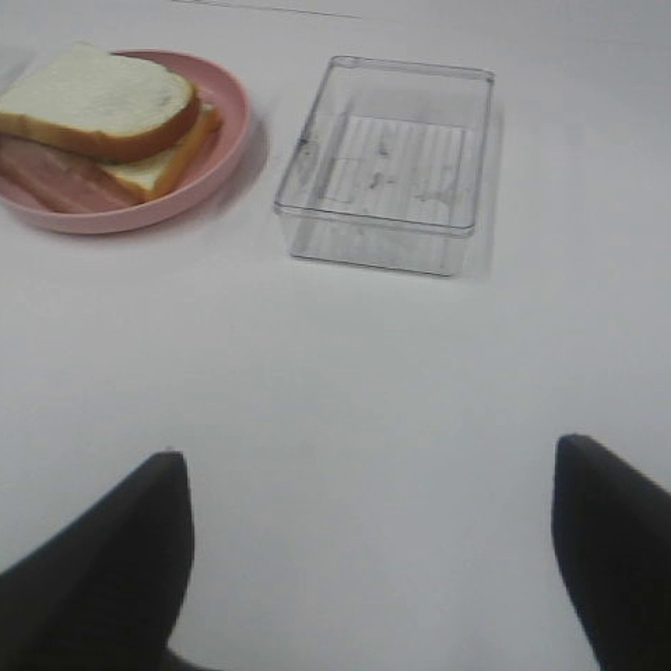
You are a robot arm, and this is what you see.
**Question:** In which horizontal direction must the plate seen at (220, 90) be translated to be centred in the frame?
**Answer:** right

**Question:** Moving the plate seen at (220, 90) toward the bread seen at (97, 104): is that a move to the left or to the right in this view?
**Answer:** left

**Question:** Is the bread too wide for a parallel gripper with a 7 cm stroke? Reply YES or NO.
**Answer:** YES

